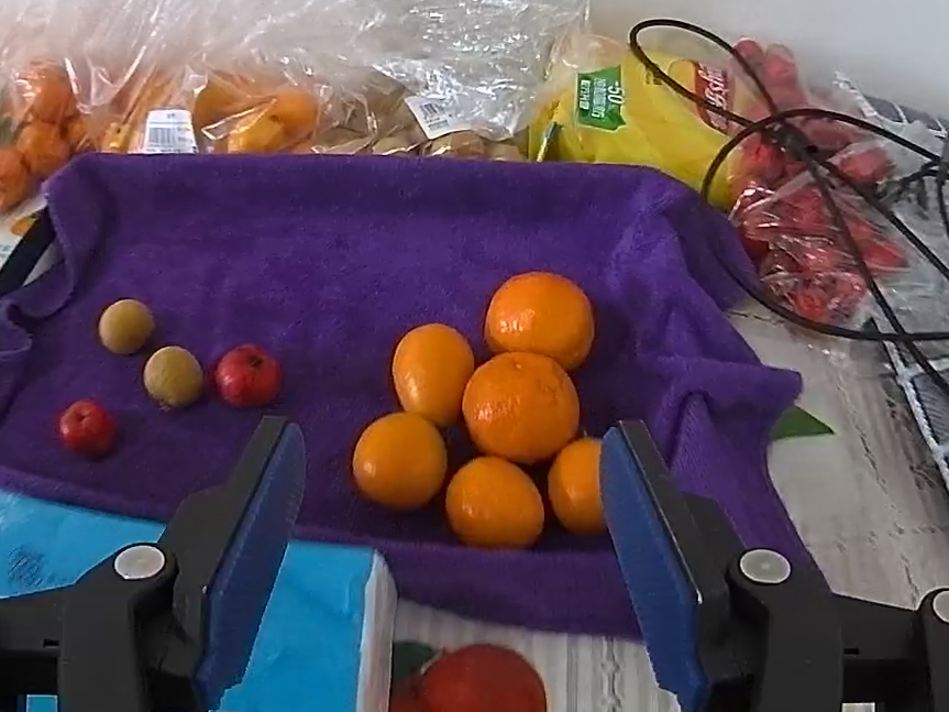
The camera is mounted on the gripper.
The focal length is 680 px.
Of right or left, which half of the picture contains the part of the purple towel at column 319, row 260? Left
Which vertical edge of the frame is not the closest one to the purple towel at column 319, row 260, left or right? Right
